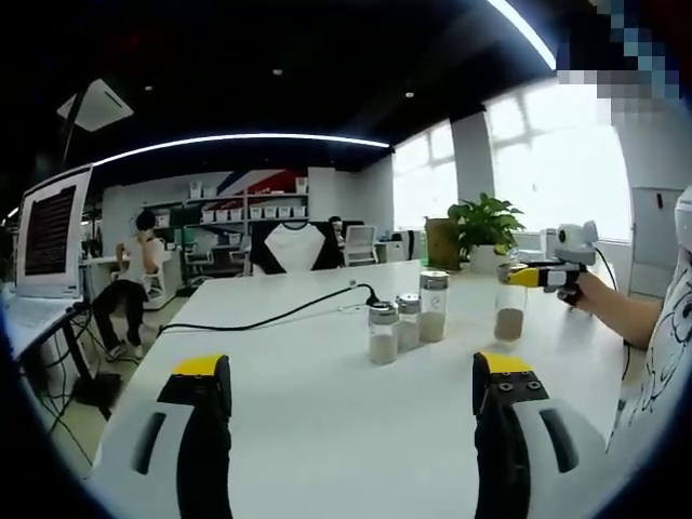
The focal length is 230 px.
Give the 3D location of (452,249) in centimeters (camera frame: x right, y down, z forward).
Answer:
(47.8, -3.8, 102.9)

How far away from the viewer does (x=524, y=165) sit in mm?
1891

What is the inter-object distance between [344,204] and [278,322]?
5.162 meters

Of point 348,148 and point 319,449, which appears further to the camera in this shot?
point 348,148

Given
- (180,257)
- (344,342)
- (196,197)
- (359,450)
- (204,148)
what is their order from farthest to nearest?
(196,197)
(204,148)
(180,257)
(344,342)
(359,450)

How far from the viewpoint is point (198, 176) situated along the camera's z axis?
163.54 inches

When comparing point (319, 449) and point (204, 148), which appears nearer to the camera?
point (319, 449)

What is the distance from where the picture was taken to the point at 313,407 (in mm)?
224

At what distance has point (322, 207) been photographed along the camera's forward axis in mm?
5244

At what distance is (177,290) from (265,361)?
3920 mm

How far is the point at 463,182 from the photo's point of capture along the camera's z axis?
2.770m

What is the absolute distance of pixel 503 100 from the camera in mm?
1874

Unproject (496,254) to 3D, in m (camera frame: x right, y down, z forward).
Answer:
(0.641, -0.011, 0.876)

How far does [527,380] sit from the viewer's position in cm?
6.7

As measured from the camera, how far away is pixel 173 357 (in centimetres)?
27.8

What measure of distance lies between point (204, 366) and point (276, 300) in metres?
0.608

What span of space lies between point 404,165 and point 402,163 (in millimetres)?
83

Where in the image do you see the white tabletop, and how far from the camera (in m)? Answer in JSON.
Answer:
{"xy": [314, 400], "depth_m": 0.236}
